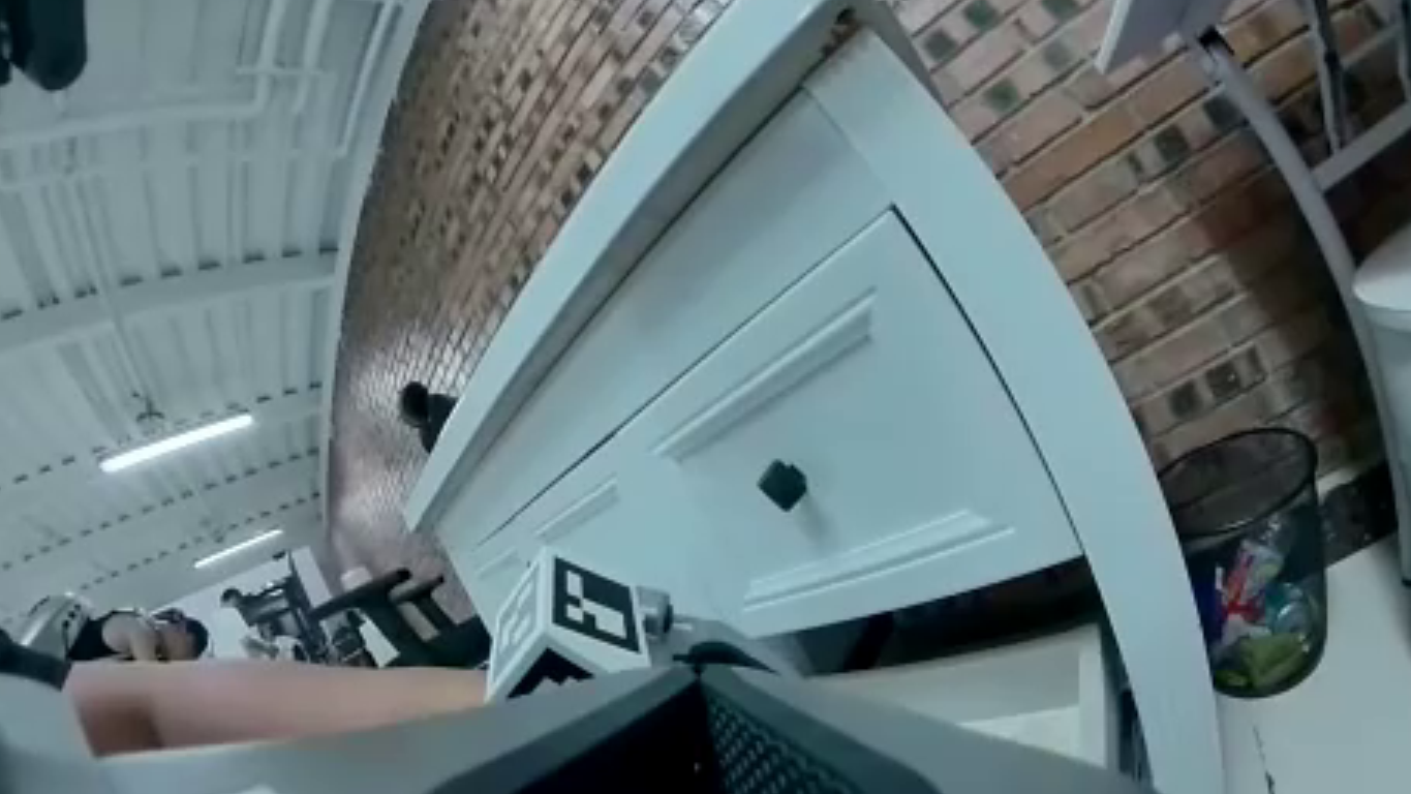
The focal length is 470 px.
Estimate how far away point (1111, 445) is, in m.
0.188
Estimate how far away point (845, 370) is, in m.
0.271
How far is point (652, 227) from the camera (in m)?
0.316
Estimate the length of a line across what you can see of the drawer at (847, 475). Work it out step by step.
Actual size ≈ 21.2 cm
Edge pixels: (748, 325), (928, 596)
Size in pixels = √((928 − 748)² + (596 − 325)²) = 325 px
